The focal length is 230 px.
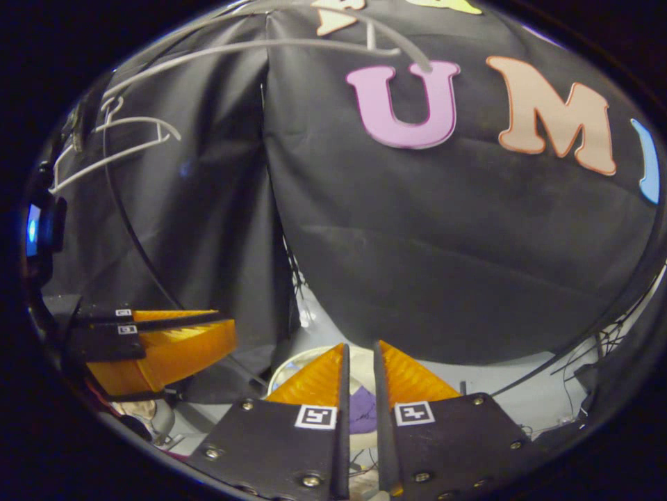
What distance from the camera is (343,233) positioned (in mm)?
668

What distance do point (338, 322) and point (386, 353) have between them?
2.770 feet

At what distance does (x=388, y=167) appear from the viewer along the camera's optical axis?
53.2 centimetres

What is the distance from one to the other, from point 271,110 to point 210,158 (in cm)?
28.5

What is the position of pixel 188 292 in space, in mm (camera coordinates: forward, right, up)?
(583, -465, -145)

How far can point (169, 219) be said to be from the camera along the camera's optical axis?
0.476 meters

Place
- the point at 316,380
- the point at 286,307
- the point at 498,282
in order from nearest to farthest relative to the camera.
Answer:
the point at 316,380 < the point at 498,282 < the point at 286,307

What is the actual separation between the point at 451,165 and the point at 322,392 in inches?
21.69

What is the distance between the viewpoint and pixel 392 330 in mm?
797

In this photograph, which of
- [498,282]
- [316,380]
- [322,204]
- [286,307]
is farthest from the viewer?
[286,307]

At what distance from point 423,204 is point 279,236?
500 millimetres

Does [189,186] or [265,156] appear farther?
[265,156]

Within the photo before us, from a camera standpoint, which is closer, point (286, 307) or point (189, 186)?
point (189, 186)

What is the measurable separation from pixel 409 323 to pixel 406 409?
0.764 metres

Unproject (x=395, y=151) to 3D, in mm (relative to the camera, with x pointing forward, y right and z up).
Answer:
(501, 153, 291)

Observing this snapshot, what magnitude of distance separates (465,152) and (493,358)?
3.138 ft

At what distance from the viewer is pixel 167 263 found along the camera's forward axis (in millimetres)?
504

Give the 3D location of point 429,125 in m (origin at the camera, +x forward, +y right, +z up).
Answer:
(0.413, 0.219, 0.343)

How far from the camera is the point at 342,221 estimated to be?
2.150 ft

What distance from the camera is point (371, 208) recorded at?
23.73 inches

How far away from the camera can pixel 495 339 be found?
610 mm

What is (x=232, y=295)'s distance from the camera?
28.00 inches

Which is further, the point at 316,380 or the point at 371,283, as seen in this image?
the point at 371,283
